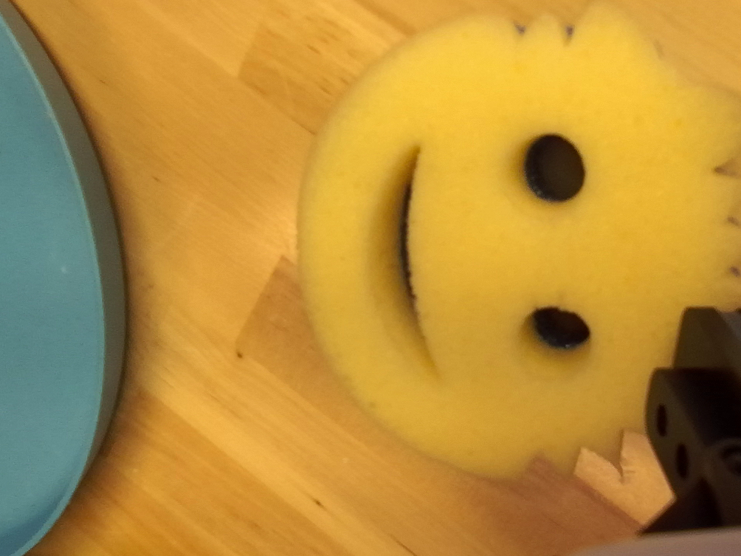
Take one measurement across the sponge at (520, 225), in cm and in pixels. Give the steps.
True span: about 10.0 cm
Edges: (372, 416), (657, 50)
Apparent span = sqrt((657 - 372)^2 + (416 - 50)^2) = 464 px
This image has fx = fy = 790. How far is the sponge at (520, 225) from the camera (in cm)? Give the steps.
Distance from the camera = focal length * true span / apparent span = 790 * 10.0 / 464 = 17.0 cm
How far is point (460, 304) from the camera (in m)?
0.178
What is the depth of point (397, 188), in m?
0.176
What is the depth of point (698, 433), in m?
0.126
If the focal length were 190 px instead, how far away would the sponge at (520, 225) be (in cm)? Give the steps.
Distance from the camera = focal length * true span / apparent span = 190 * 10.0 / 464 = 4.1 cm
